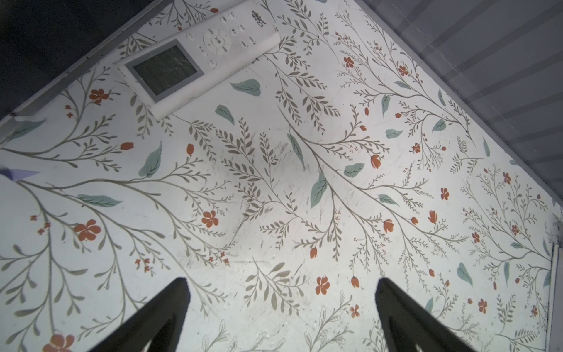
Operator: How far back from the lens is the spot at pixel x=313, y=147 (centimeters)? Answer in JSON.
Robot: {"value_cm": 22.5}
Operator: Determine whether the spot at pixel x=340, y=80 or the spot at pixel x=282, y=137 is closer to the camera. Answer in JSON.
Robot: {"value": "spot at pixel x=282, y=137"}
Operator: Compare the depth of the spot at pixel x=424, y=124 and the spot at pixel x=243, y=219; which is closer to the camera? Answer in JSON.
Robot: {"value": "spot at pixel x=243, y=219"}
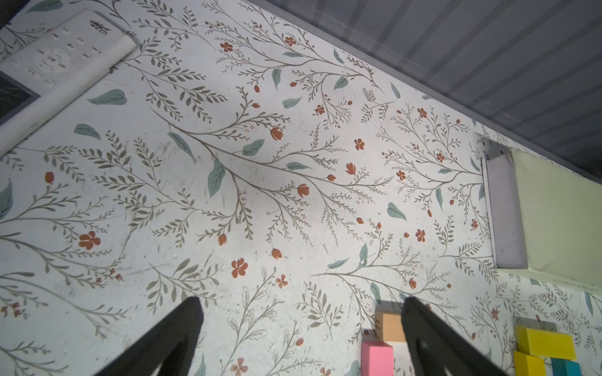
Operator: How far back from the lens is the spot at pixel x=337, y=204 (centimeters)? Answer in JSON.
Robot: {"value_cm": 26.0}
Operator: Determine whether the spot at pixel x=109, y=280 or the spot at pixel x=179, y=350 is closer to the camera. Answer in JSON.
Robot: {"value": "spot at pixel x=179, y=350"}
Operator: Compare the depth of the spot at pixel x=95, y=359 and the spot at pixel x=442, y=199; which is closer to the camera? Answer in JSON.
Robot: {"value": "spot at pixel x=95, y=359"}
